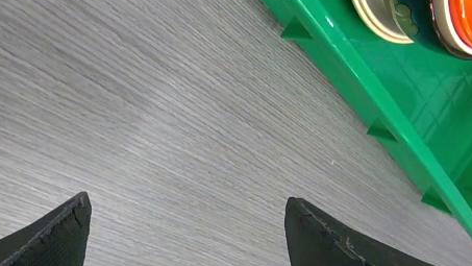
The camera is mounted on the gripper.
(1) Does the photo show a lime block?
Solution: No.
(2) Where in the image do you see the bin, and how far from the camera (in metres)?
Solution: (356, 78), 0.245 m
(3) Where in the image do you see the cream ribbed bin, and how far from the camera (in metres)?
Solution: Cream ribbed bin not visible.
